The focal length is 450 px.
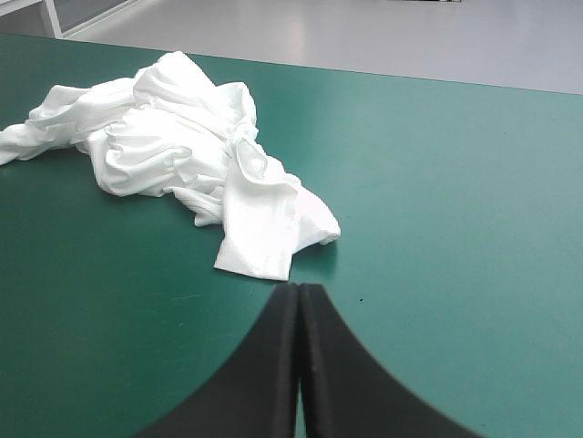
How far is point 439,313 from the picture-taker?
351mm

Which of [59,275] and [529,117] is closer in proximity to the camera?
[59,275]

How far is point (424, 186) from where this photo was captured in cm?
48.8

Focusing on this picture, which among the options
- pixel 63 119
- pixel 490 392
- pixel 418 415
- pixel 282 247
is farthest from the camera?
pixel 63 119

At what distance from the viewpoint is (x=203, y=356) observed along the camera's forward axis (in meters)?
0.32

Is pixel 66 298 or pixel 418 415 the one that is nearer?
pixel 418 415

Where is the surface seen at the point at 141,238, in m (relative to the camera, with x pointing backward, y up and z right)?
(-0.413, -0.037, -0.136)

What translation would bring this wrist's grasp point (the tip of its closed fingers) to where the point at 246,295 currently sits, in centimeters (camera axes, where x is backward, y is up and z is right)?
(-23.9, -4.6, -3.7)

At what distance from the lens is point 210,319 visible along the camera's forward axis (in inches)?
13.47

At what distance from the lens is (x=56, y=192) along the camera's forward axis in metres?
0.47

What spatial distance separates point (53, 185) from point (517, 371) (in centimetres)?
45.6

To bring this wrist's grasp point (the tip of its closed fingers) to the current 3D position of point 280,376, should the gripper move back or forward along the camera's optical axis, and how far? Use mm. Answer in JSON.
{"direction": "back", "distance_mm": 46}

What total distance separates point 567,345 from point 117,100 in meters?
0.49

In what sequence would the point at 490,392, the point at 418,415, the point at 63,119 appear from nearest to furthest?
1. the point at 418,415
2. the point at 490,392
3. the point at 63,119

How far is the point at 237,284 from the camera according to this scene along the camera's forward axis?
371 millimetres

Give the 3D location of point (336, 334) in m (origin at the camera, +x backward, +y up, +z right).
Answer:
(-0.091, -0.028, 0.009)

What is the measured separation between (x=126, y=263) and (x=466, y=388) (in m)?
0.28

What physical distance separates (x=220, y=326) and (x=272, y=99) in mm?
403

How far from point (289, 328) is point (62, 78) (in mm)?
732

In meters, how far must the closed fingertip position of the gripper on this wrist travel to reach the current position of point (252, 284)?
0.25

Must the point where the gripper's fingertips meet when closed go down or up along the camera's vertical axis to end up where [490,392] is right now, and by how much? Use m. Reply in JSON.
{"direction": "down", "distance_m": 0.097}

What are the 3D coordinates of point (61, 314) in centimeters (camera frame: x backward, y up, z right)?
(-34.3, -8.8, -17.3)

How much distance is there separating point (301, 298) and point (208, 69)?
2.277 ft

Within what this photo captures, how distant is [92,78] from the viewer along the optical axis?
706mm

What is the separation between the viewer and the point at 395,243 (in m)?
0.41

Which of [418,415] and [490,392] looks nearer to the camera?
[418,415]

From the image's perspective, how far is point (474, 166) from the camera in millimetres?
524
